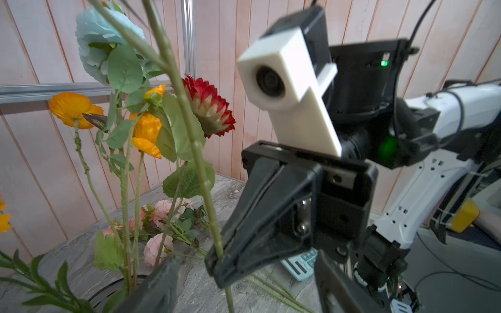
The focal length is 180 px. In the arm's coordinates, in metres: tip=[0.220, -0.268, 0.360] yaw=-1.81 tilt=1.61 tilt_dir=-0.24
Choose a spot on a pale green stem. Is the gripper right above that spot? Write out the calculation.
Pale green stem: at (178, 187)
Going straight down, the gripper lands at: (245, 268)
Error right in the picture ≈ -0.088 m
Error up in the picture ≈ 0.131 m
Picture right, in the arm's axes = (cos(yaw), sin(yaw)) = (cos(-1.81), sin(-1.81)) = (-0.237, -0.972)
Picture up, in the arm's axes = (-sin(yaw), cos(yaw)) = (0.972, -0.237)
Move = error right × picture right + error up × picture up = -0.088 × (-0.237, -0.972) + 0.131 × (0.972, -0.237) = (0.148, 0.054) m
Target = tip + move = (0.220, -0.268) + (0.148, 0.054) = (0.368, -0.214) m
Length of the move = √(0.148² + 0.054²) = 0.158 m
Lined up (within 0.02 m)? 0.158 ≥ 0.02, so no
